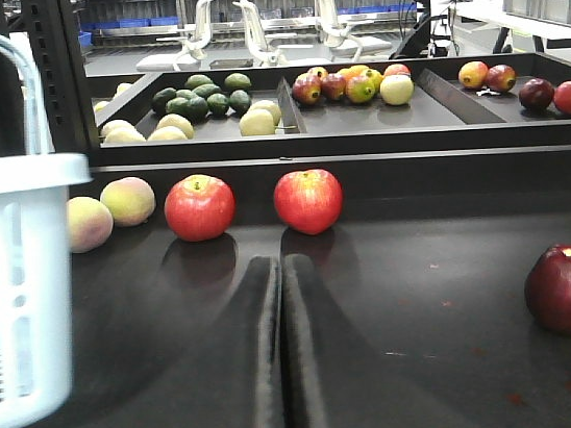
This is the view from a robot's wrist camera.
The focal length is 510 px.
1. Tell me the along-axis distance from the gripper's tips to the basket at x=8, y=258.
Around 176 millimetres
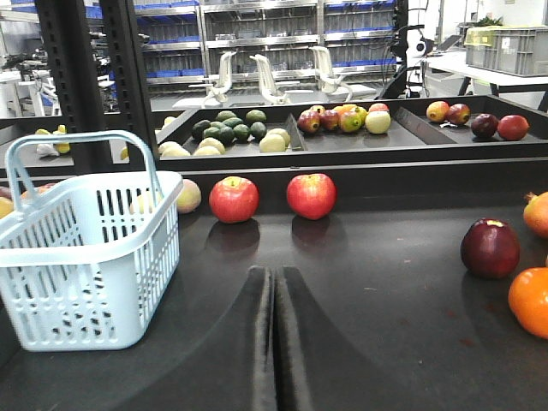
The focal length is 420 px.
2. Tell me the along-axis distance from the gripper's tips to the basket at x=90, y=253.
Around 291 millimetres
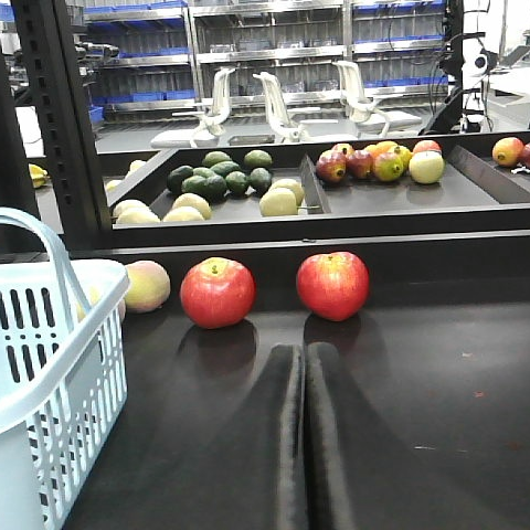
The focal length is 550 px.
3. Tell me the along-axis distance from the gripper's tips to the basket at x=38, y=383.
Around 209 millimetres
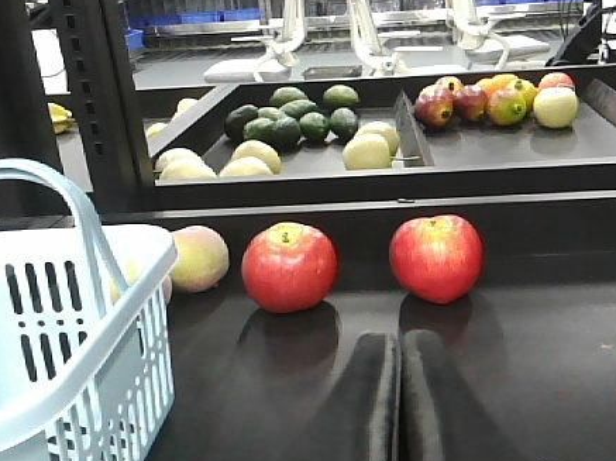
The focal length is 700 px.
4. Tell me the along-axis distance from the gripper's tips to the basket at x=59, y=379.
Around 212 millimetres
